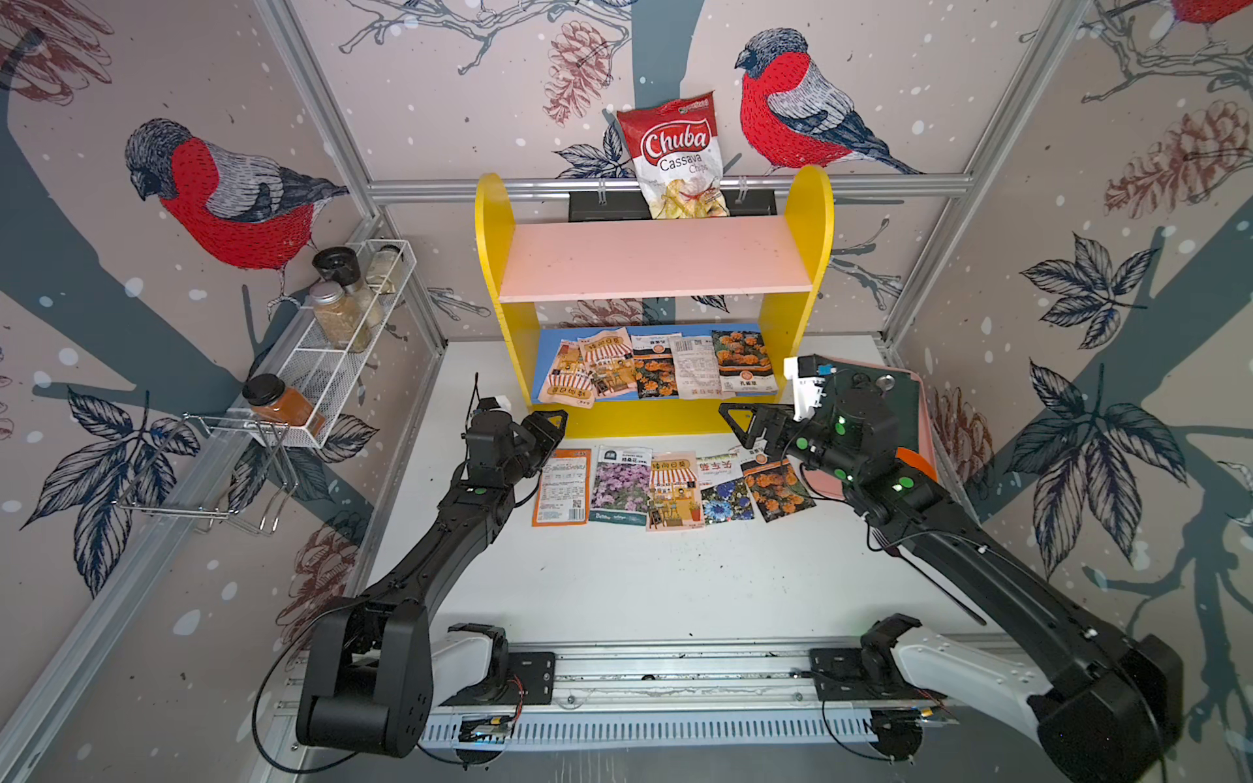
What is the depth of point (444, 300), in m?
1.196
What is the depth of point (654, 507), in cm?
93.4
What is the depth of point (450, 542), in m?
0.541
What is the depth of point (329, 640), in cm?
41.7
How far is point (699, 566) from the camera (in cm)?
86.8
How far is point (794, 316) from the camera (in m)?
0.793
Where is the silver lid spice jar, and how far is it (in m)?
(338, 318), 0.725 m
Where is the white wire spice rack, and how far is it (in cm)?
(327, 350), 78.6 cm
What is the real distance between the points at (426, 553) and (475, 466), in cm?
16.2
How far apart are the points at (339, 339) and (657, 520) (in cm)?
63.2
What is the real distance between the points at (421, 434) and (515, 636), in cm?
48.8
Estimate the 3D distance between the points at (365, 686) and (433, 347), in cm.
96.2
